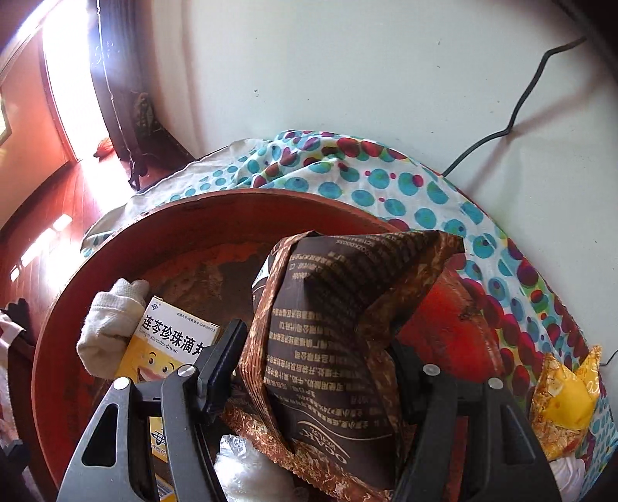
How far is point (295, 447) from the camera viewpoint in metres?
0.07

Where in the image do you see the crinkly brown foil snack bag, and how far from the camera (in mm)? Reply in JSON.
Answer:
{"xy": [340, 328], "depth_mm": 65}

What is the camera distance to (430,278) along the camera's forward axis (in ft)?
0.27

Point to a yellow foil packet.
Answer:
(568, 398)

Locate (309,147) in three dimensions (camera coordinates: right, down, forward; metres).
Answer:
(0.002, -0.139, 0.262)

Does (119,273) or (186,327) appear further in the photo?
(119,273)

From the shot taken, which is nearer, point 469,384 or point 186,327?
point 469,384

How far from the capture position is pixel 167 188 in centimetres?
43.3

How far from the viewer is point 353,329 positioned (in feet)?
0.23

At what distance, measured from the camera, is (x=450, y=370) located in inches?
5.14

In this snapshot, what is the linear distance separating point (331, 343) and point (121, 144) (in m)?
2.00

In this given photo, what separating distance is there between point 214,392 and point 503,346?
219mm

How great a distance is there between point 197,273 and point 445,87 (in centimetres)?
31.8

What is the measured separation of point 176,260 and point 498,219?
0.35 m

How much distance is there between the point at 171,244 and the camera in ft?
0.54

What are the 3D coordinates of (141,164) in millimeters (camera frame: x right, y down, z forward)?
(-846, -496, 910)

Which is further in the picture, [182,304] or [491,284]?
[491,284]

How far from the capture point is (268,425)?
0.07 metres

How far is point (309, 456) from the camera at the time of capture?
0.07 metres
